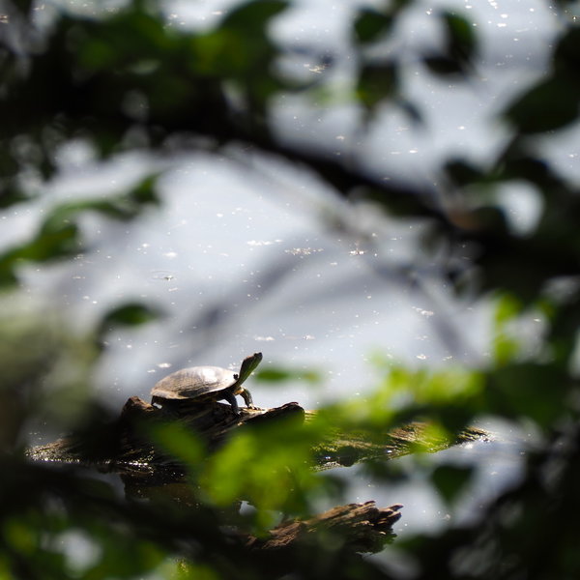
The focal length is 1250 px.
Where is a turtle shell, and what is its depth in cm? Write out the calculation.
Pixel: (194, 383)
Opposite edges: (152, 390), (238, 375)
Span in pixels = √((238 − 152)² + (390 − 375)²) = 87 px
Physical span ≈ 20.1 cm
Depth = focal length × physical span ÷ span in pixels = 1250 × 20.1 ÷ 87 = 288.8 cm
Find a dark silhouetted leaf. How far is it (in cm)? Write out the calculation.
Pixel: (130, 315)
Opposite edges: (102, 319), (159, 311)
Span in pixels = √((159 − 102)² + (319 − 311)²) = 58 px
Physical span ≈ 5.4 cm
Depth = focal length × physical span ÷ span in pixels = 1250 × 5.4 ÷ 58 = 116.4 cm
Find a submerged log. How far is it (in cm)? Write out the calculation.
Pixel: (221, 423)
Opposite edges: (28, 454), (484, 435)
Span in pixels = √((484 − 28)² + (454 − 435)²) = 456 px
Physical span ≈ 97.9 cm
Depth = focal length × physical span ÷ span in pixels = 1250 × 97.9 ÷ 456 = 268.4 cm
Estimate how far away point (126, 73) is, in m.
1.197
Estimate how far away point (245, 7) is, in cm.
116.9
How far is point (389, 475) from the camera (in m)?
1.213
